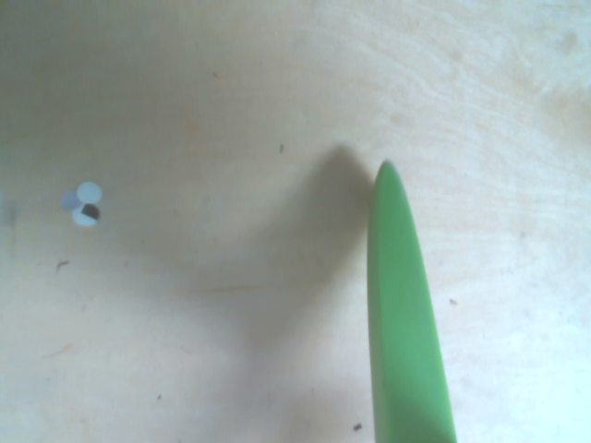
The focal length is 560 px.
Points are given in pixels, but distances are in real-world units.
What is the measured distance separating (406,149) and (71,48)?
13.3cm

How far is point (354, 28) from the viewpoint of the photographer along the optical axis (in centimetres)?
21.7

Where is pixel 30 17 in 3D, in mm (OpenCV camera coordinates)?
(-100, -75, 212)

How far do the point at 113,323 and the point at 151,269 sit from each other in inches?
0.98

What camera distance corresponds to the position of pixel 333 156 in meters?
0.217

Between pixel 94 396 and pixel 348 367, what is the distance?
97mm

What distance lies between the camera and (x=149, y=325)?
21.4 cm

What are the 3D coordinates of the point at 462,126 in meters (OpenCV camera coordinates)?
(0.065, -0.035, 0.221)

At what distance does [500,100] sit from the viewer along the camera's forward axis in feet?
0.726

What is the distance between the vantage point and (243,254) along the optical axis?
21.6 cm

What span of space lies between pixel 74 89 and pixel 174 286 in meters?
0.083

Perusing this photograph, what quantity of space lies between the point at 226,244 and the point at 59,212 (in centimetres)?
6.4

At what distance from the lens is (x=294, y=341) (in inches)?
8.54

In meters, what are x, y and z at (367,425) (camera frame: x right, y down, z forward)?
(0.028, 0.082, 0.220)

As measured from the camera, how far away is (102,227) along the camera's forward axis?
213mm

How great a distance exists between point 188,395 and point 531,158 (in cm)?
16.2

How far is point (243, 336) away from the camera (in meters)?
0.216

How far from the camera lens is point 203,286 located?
8.46 inches
